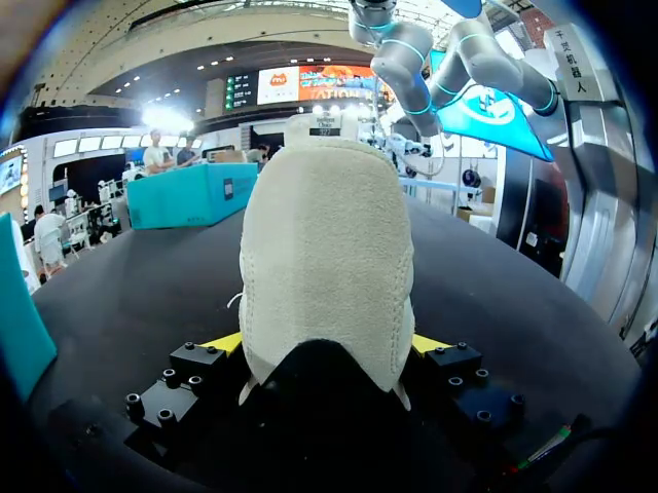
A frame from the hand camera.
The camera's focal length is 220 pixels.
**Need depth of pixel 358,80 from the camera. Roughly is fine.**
4.79m from the camera.

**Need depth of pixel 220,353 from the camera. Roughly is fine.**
0.07m from the camera.

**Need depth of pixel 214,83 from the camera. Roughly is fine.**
4.29m from the camera.

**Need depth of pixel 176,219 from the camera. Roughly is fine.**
0.43m from the camera.

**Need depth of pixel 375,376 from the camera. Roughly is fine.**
0.06m from the camera.

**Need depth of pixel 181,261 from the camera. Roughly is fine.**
0.26m from the camera.

